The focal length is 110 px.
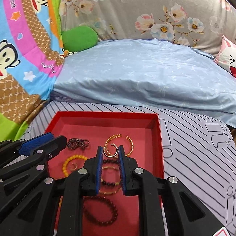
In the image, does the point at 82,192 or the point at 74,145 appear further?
the point at 74,145

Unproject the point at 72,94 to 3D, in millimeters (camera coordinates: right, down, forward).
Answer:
(-182, -94, 421)

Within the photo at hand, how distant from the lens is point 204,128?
0.771 ft

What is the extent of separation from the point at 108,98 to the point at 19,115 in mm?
337

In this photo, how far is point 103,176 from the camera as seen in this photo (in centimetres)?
18.5

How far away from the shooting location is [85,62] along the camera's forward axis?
1.729 ft

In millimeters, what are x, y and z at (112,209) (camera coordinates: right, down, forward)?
(-5, 149, 140)

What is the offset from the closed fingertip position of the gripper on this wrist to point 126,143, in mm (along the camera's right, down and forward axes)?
(25, 11, 104)

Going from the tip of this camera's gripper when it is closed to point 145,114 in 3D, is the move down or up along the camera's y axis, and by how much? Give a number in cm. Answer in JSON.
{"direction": "up", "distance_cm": 4.9}

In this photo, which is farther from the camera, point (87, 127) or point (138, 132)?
point (87, 127)

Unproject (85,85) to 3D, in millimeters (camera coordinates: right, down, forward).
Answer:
(-115, -119, 386)

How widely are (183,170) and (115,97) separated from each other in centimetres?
31.4

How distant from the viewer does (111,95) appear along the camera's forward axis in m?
0.395

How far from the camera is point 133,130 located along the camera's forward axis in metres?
0.251

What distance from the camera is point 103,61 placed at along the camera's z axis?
49.7 centimetres

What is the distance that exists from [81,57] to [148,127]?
62.7 cm

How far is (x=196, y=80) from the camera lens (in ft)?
1.144

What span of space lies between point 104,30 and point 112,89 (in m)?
0.848

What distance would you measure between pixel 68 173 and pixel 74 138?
0.290ft

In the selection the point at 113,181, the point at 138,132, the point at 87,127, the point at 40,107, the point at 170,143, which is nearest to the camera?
the point at 113,181

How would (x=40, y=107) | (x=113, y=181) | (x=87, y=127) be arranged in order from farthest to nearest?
(x=40, y=107) → (x=87, y=127) → (x=113, y=181)

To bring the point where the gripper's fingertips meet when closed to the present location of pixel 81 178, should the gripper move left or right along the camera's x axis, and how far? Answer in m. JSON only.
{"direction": "left", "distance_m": 0.018}

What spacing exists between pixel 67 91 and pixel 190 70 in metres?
0.554

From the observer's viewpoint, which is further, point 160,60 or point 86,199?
point 160,60

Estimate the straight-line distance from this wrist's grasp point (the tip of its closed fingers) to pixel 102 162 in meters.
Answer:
0.031

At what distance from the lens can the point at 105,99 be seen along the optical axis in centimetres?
40.3

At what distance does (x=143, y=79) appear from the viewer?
1.148ft
